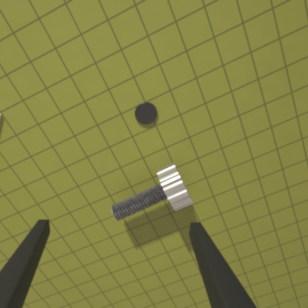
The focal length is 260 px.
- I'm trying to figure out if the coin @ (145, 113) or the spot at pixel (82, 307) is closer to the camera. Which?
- the coin @ (145, 113)
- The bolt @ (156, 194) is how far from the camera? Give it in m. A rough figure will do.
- approx. 0.22 m
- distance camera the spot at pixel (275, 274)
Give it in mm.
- approx. 305 mm
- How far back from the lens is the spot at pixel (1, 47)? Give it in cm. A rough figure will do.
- approx. 18 cm
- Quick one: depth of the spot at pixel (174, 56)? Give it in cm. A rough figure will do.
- approx. 20 cm
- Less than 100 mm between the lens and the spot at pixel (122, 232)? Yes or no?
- no
